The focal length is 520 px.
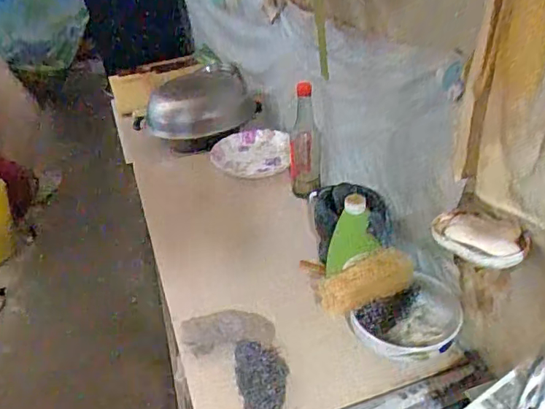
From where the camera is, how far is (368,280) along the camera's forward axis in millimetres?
738

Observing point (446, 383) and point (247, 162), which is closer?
point (446, 383)

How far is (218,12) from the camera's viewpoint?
1.539 metres

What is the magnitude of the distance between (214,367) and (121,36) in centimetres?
134.5

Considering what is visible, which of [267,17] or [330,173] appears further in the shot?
[267,17]

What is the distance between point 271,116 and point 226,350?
733 millimetres

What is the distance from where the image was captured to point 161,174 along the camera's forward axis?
1.280 metres

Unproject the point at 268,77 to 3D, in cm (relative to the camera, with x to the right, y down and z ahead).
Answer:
(-1.0, -33.5, 135.9)

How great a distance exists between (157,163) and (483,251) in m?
0.896

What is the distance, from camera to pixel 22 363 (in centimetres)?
182.8

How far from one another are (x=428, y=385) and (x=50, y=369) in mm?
1405

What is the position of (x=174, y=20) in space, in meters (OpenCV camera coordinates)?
(-0.311, -0.584, 1.640)

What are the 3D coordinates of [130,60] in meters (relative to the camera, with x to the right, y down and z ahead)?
(-0.525, -0.532, 1.904)

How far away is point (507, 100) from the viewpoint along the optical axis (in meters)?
0.405

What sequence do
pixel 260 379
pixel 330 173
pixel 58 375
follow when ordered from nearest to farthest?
1. pixel 260 379
2. pixel 330 173
3. pixel 58 375

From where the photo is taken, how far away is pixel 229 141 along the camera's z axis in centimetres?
124.8

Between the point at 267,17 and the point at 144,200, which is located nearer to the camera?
the point at 267,17

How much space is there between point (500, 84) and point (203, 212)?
0.948 meters

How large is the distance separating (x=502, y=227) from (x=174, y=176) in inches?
33.06

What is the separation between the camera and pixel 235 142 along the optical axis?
1.250 meters

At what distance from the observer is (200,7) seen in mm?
1583

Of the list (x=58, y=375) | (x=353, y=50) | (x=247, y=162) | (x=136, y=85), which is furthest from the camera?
(x=136, y=85)

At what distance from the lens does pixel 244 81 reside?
4.622 feet
